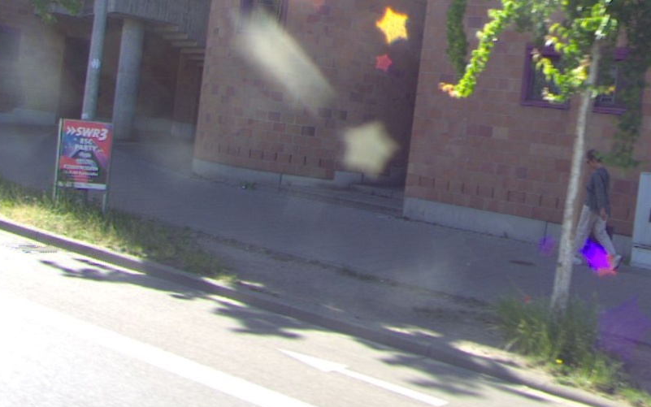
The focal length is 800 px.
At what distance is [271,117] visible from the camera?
16.8 metres

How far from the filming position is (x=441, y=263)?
10.4 m

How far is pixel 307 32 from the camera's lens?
16.5 meters

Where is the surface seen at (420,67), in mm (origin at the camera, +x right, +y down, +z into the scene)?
(1717, -2355, 14288)

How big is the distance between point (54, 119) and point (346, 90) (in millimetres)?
14532

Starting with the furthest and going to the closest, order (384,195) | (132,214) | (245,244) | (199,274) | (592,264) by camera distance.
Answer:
(384,195), (132,214), (592,264), (245,244), (199,274)

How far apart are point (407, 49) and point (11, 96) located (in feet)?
50.4

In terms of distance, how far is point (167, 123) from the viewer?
1175 inches

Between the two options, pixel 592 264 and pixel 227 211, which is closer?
pixel 592 264

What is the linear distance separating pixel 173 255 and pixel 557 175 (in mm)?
6404

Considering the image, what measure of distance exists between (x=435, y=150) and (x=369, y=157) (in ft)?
9.29

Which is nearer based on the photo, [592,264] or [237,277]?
[237,277]

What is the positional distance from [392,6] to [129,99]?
33.8 ft

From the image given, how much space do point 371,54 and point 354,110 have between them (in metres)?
1.15

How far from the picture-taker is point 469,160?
45.1ft

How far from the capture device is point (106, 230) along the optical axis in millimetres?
10588

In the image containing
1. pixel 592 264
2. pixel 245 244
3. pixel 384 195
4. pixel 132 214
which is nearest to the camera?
pixel 245 244

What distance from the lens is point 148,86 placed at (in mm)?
29297

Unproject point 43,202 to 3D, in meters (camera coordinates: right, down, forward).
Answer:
(-4.07, -0.03, 12.71)

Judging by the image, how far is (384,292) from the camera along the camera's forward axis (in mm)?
8724

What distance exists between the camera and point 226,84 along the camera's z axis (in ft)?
57.5

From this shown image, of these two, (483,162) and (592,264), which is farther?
(483,162)

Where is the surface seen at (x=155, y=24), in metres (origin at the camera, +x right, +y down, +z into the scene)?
(-4.80, -4.99, 24.08)
